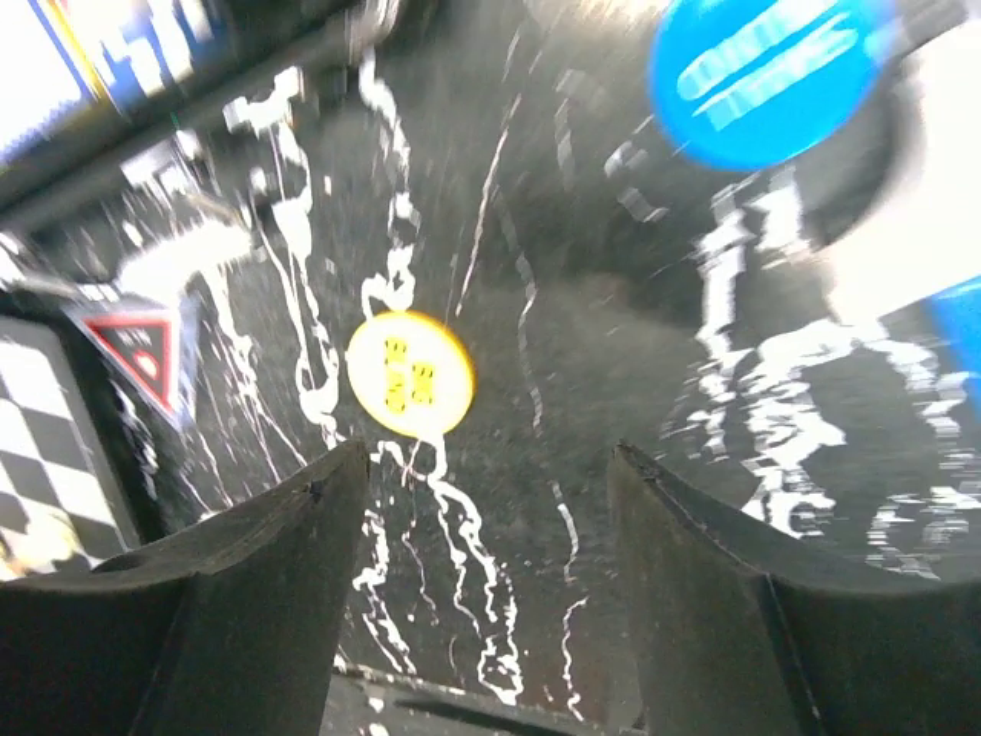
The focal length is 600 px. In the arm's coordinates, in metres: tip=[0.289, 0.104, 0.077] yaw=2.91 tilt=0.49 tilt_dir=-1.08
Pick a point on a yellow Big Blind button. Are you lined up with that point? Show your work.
Yellow Big Blind button: at (410, 368)
Where the gripper would land: (553, 343)
Offset right in the picture: about -0.053 m
Offset up in the picture: about -0.019 m
Picture right, in the arm's axes = (cos(yaw), sin(yaw)) = (cos(2.91), sin(2.91)) = (-0.973, 0.230)
Picture up, in the arm's axes = (-sin(yaw), cos(yaw)) = (-0.230, -0.973)
Move = offset right * picture right + offset up * picture up = -0.053 * (-0.973, 0.230) + (-0.019) * (-0.230, -0.973) = (0.056, 0.006) m
Goal = tip + move = (0.289, 0.104) + (0.056, 0.006) = (0.345, 0.110) m
Length of the move = sqrt(0.056^2 + 0.006^2) = 0.056 m
Lined up (within 0.02 m)? 0.056 >= 0.02, so no
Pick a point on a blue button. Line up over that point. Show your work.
Blue button: at (757, 80)
Where the gripper would land: (553, 343)
Offset right in the picture: about 0.050 m
Offset up in the picture: about 0.082 m
Picture right, in the arm's axes = (cos(yaw), sin(yaw)) = (cos(2.91), sin(2.91)) = (-0.973, 0.230)
Picture up, in the arm's axes = (-sin(yaw), cos(yaw)) = (-0.230, -0.973)
Move = offset right * picture right + offset up * picture up = 0.050 * (-0.973, 0.230) + 0.082 * (-0.230, -0.973) = (-0.068, -0.068) m
Goal = tip + move = (0.289, 0.104) + (-0.068, -0.068) = (0.221, 0.036) m
Length of the move = sqrt((-0.068)^2 + (-0.068)^2) = 0.096 m
Lined up already (within 0.02 m)? 0.096 >= 0.02, so no
